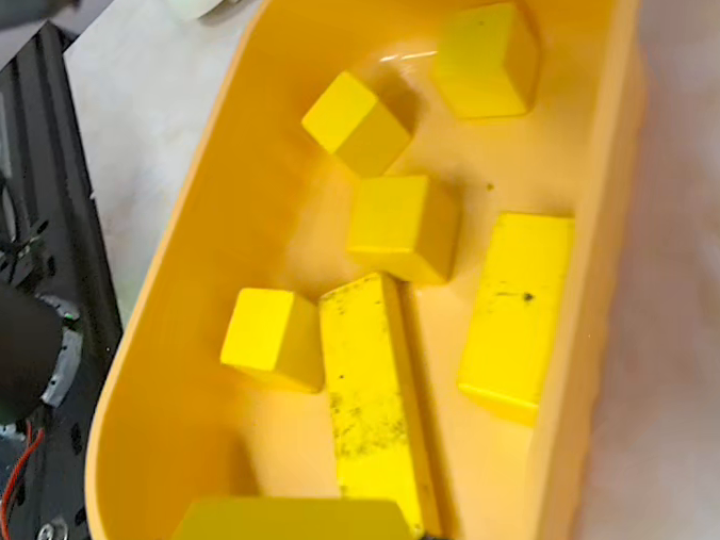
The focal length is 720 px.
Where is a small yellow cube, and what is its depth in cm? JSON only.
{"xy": [486, 64], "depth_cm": 26.9}
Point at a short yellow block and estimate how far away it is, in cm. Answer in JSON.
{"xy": [507, 353], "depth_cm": 21.7}
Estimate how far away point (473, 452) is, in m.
0.24
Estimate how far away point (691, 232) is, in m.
0.23
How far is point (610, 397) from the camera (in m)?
0.23
